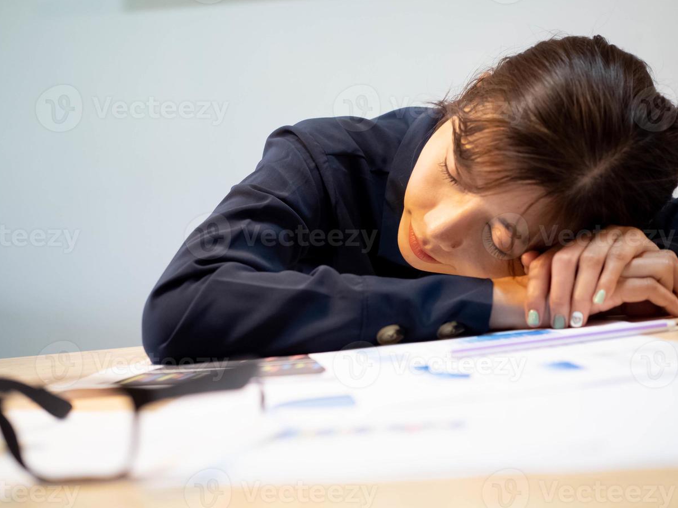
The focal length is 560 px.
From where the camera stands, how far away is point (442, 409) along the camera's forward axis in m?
0.29

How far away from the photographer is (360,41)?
1234 mm

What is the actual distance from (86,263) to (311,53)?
0.70 metres

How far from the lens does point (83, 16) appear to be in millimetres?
1254

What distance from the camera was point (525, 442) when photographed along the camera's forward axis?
0.25 m

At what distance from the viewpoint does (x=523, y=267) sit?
56 centimetres

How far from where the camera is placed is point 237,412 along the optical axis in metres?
0.30

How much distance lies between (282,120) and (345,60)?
0.19 meters

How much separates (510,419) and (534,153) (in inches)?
11.6

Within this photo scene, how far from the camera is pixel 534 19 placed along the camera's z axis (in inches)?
47.8

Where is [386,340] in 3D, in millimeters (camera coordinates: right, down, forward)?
(39, 71, 459)

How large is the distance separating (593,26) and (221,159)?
0.87 meters

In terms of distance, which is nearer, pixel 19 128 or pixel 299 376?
pixel 299 376

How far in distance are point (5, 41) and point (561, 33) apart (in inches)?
47.7

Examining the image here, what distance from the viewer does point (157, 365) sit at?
463mm

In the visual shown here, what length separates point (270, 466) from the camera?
0.24 m

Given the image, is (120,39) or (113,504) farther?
(120,39)

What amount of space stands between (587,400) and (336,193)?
458 millimetres

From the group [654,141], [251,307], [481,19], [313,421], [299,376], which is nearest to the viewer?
[313,421]

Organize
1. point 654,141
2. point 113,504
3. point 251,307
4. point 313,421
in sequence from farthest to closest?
point 654,141, point 251,307, point 313,421, point 113,504

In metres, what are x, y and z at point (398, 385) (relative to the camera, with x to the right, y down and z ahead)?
(0.04, 0.08, 0.33)

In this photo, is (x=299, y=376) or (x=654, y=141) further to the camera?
(x=654, y=141)

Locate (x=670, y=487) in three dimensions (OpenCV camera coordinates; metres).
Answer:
(0.13, 0.09, 0.22)
